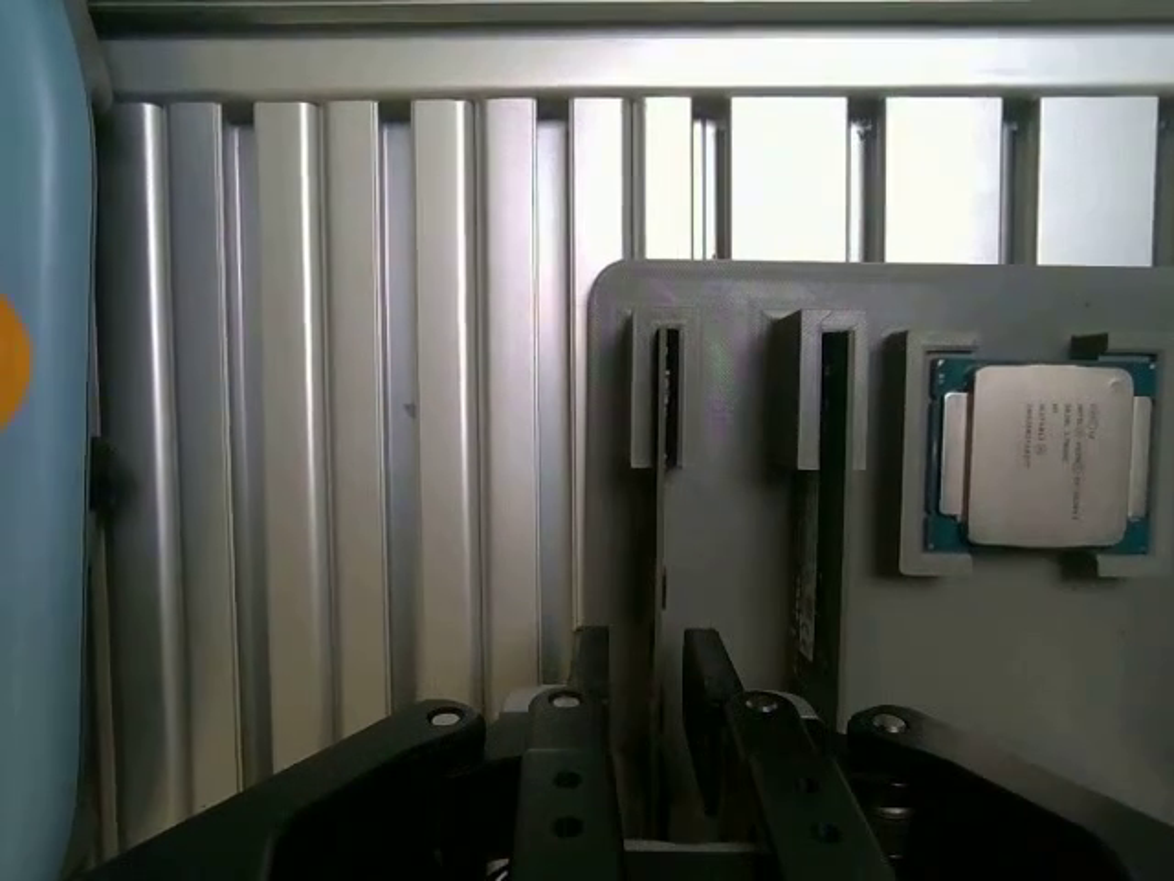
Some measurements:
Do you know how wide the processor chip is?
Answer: roughly 3.8 cm
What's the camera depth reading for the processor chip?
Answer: roughly 16.4 cm
